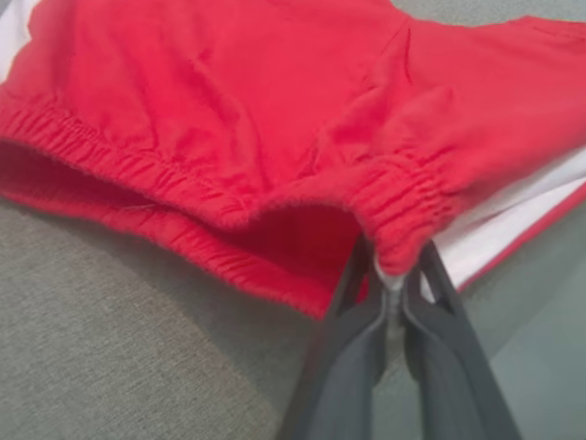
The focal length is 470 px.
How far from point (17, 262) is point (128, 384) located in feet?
0.206

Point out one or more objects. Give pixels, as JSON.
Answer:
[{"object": "elastic waistband", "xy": [403, 206]}]

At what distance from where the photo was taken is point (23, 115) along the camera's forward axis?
192mm

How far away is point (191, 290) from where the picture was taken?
20.9cm

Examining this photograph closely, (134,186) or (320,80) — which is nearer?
(134,186)

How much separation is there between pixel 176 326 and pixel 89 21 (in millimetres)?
140

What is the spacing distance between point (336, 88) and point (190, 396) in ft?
0.480

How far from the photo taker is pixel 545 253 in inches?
9.68

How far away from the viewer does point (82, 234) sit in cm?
21.1

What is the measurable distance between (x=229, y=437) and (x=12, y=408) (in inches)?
2.81

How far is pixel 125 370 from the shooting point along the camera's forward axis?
191 mm

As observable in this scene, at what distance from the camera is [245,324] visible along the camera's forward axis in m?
0.206

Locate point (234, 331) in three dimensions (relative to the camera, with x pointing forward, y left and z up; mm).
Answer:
(204, 23, -45)

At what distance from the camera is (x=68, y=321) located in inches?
7.68

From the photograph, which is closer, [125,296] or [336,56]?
[125,296]

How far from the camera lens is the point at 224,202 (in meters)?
0.170

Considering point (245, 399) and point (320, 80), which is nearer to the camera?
point (245, 399)

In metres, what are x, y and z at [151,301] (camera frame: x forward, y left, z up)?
(0.204, 0.054, -0.032)
